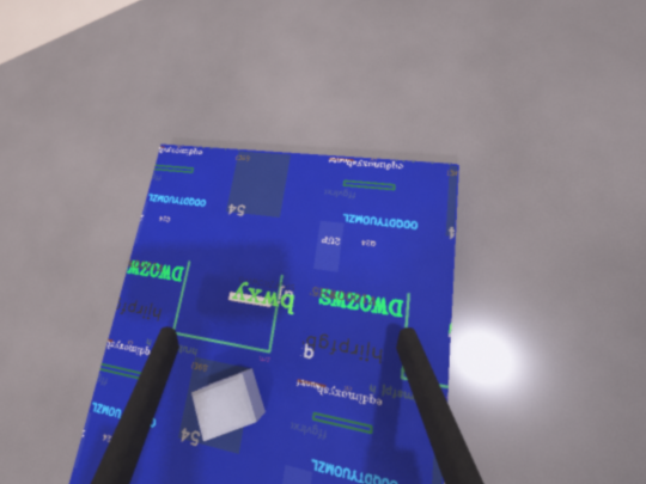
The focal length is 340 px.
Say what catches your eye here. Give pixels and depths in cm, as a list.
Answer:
- block [227,404]: 13.9 cm
- book [310,339]: 16.0 cm

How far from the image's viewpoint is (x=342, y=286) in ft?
0.538

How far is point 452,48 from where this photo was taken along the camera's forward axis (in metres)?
0.198

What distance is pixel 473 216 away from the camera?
0.177m

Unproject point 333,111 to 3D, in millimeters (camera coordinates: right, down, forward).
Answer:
(5, -76, 195)

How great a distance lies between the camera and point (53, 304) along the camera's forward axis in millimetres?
183

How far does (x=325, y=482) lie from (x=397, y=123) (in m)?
0.177

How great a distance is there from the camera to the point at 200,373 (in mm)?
160

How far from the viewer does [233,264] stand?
17.0 cm

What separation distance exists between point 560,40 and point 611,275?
0.418 feet

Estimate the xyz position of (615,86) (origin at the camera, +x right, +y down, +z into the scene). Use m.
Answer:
(0.146, -0.080, 0.186)

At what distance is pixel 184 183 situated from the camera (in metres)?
0.181

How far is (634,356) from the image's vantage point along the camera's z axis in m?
0.160

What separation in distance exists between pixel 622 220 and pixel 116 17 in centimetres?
33.1
